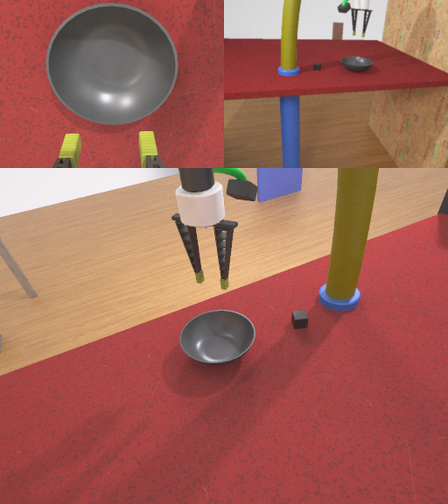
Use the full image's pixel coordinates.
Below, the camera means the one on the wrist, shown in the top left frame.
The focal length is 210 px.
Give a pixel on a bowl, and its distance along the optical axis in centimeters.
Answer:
(112, 63), 28.3 centimeters

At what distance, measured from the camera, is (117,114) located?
11.27 inches

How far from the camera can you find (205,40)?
268 millimetres

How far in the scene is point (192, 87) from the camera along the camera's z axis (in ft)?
0.983

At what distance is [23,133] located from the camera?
350mm

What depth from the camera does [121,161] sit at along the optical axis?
14.76 inches

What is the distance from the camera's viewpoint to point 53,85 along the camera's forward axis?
10.02 inches
